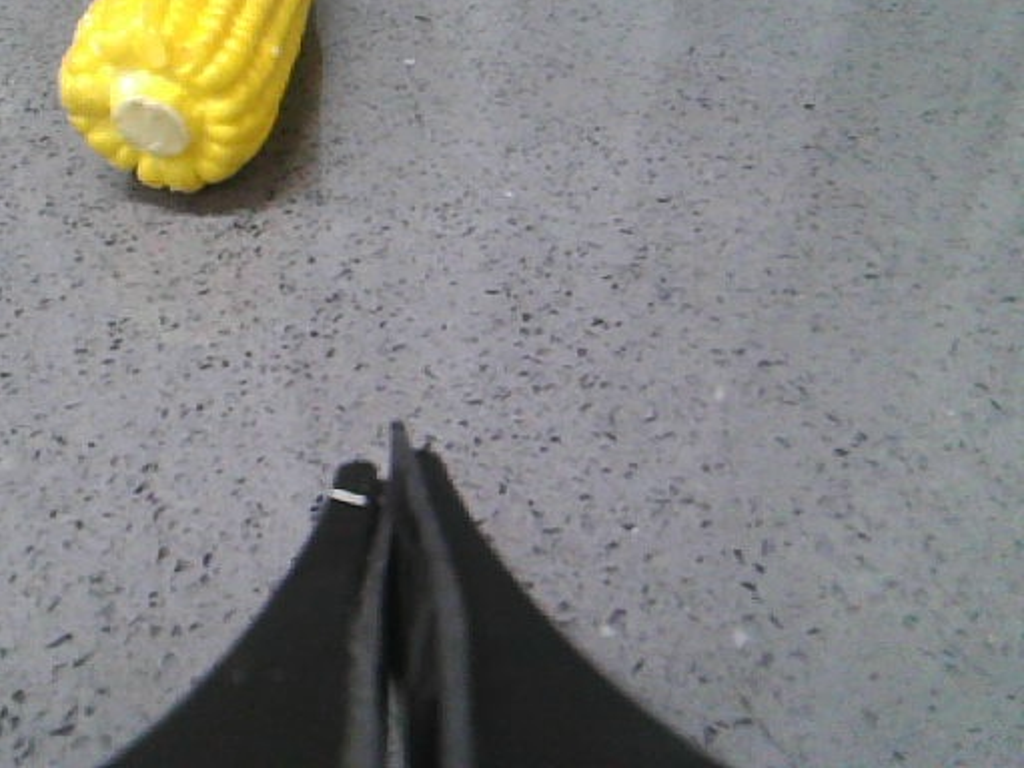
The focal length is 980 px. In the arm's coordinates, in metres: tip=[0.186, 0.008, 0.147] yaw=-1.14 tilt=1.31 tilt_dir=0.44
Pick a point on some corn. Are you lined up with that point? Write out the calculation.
Corn: pixel (197, 27)
Where the gripper would land if lowered straight down: (411, 721)
Gap right in the picture ≈ -0.043 m
Gap up in the picture ≈ 0.138 m
Picture right, in the arm's axes = (cos(yaw), sin(yaw)) = (cos(-1.14), sin(-1.14)) = (0.418, -0.909)
Picture up, in the arm's axes = (-sin(yaw), cos(yaw)) = (0.909, 0.418)
Move = gap right × picture right + gap up × picture up = -0.043 × (0.418, -0.909) + 0.138 × (0.909, 0.418) = (0.107, 0.097) m
Goal = tip + move = (0.186, 0.008) + (0.107, 0.097) = (0.293, 0.105) m
Length of the move = √(0.107² + 0.097²) = 0.144 m
Lined up (within 0.02 m)? 0.144 ≥ 0.02, so no
